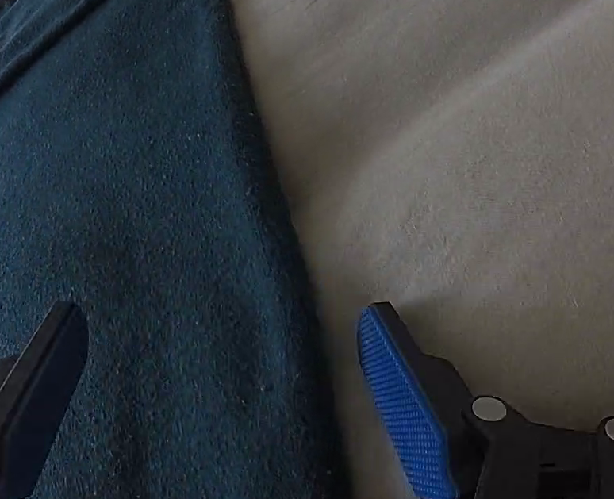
**Tell me the distance from the camera to the surface at x=415, y=212. Reply in plain English.**
0.141 m, roughly.

**So which is further, the surface at x=259, y=19 or the surface at x=502, y=82? Reply in plain English.**
I think the surface at x=259, y=19.

**closer one? the surface at x=101, y=51 / the surface at x=250, y=361
Reply in plain English.**
It's the surface at x=250, y=361.

**depth from camera for the surface at x=543, y=81
Reply in plain English.**
Roughly 0.131 m.

**How long would a straight line from the surface at x=415, y=212 to the surface at x=439, y=25 be? Reply in plain English.**
Looks like 0.070 m.

**I need to know if the surface at x=439, y=25 is closer than 0.2 m to the camera.**
Yes

**The surface at x=259, y=19 and the surface at x=543, y=81: distance? Reply in plain English.**
Close to 0.129 m.

